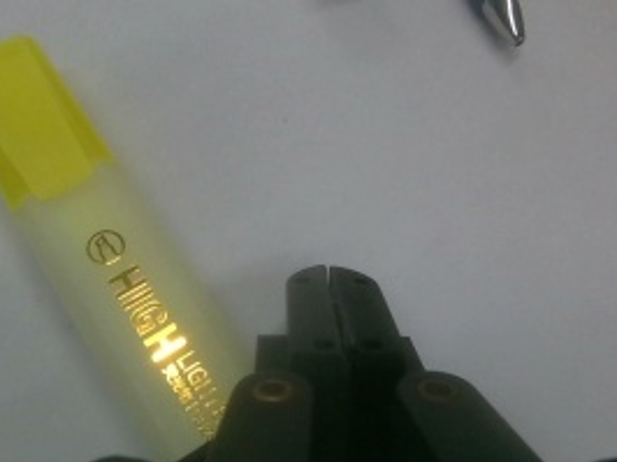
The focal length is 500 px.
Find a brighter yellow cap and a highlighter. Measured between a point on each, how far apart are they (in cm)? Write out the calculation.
Brighter yellow cap: at (33, 135), depth: about 10.5 cm
Highlighter: at (156, 330), depth: about 10.3 cm
Difference across the image: about 4.9 cm
Depth difference = 10.5 - 10.3 = 0.2 cm
Distance = sqrt(difference across the image^2 + depth difference^2) = sqrt(4.9^2 + 0.2^2) = 4.9 cm
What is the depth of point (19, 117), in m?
0.106
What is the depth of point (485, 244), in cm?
12.6
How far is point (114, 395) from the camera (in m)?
0.102
